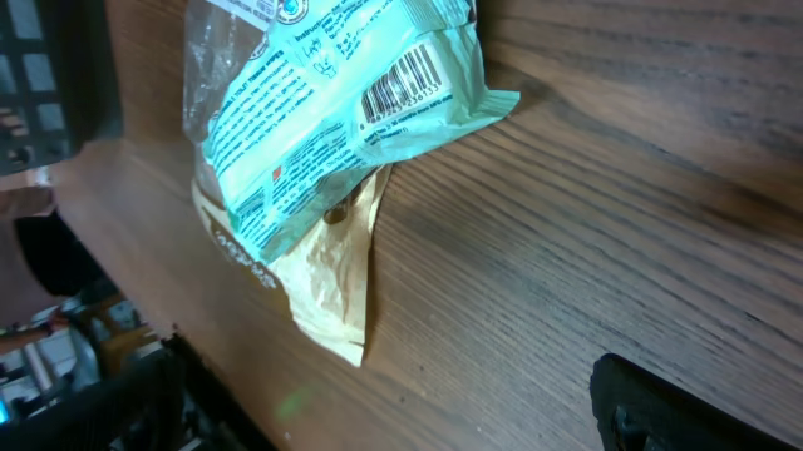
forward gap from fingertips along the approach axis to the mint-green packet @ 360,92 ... 2.3 in
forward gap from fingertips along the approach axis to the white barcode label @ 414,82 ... 1.9 in
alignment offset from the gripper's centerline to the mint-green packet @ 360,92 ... 0.5 in left; 2.2 in up
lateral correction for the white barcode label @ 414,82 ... 0.2 in right
